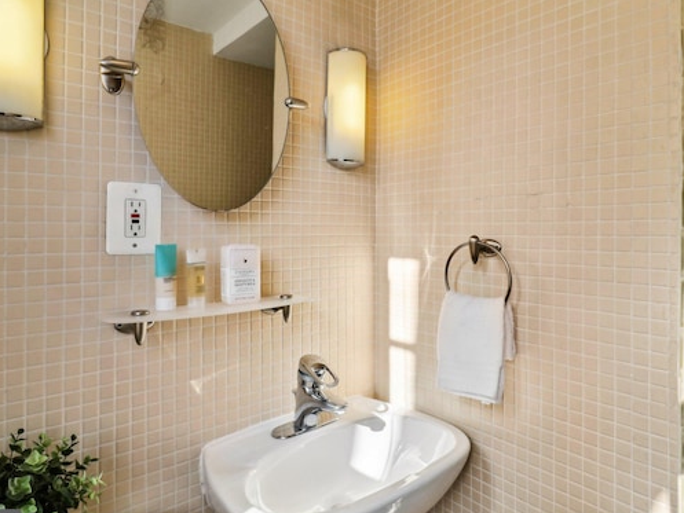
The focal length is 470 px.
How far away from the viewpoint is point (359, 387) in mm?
1597

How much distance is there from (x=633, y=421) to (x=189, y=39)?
4.48 ft

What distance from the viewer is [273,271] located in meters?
1.35

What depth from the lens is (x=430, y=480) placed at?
1.08m

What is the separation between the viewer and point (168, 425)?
118 cm

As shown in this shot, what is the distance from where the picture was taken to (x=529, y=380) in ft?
3.94

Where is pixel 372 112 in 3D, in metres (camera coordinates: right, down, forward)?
(0.10, -0.49, 1.59)

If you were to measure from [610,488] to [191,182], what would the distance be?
47.9 inches

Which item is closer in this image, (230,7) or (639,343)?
(639,343)

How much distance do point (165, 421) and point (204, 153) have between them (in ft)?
2.18

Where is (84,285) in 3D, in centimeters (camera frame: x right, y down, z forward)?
(-55, 6, 105)

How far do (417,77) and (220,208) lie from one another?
2.43 ft

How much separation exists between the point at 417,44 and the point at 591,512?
1366mm

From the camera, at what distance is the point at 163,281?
108 cm

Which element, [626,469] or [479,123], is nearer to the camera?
[626,469]

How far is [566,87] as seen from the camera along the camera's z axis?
1.10 metres

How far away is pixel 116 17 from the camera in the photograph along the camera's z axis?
1070 mm

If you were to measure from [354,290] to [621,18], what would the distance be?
103 cm

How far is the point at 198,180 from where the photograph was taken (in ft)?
3.89

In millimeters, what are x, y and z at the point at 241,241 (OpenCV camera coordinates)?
(-269, -41, 1283)
